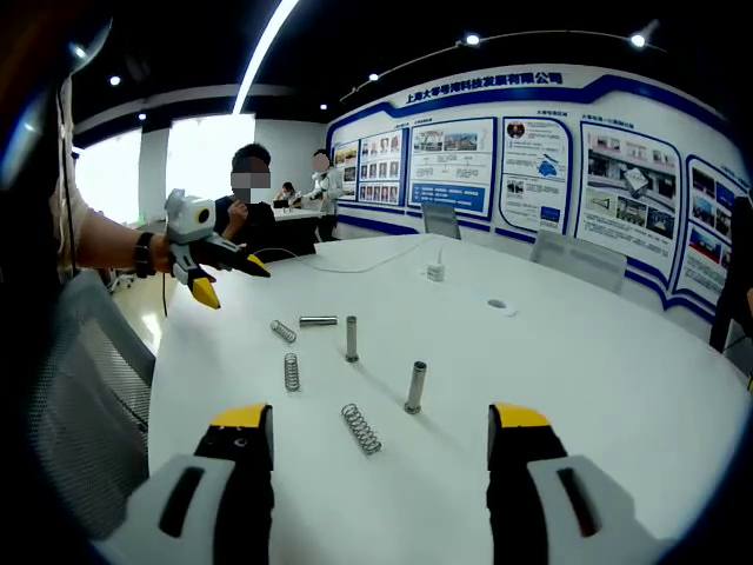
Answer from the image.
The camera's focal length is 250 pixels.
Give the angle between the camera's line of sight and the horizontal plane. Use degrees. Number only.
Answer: 20
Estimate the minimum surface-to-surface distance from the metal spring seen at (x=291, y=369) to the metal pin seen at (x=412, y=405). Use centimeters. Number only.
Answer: 11
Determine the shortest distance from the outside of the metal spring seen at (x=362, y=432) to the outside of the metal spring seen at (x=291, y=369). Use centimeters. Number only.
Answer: 5
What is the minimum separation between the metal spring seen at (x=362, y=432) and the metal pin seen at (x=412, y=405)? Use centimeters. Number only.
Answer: 4
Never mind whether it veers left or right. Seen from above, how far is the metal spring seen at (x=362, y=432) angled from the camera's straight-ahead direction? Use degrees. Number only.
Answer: 29
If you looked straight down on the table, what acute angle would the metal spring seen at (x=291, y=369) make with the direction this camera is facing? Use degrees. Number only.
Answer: 19
